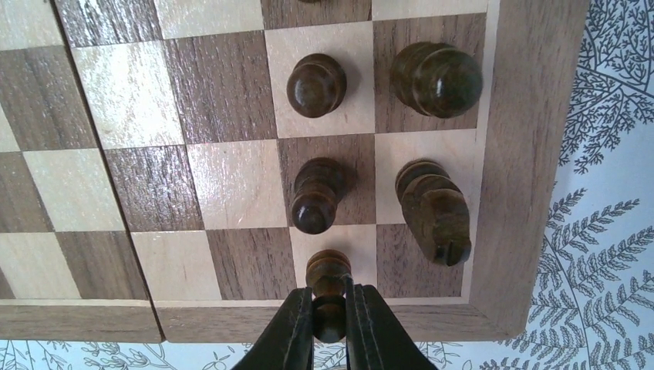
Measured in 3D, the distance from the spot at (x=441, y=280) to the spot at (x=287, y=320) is 6.7 cm.
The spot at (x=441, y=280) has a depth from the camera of 11.7 cm.
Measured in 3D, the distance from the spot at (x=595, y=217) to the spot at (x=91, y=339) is 21.5 cm.
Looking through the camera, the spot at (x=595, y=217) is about 13.0 cm away.
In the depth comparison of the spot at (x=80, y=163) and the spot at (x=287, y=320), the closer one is the spot at (x=287, y=320).
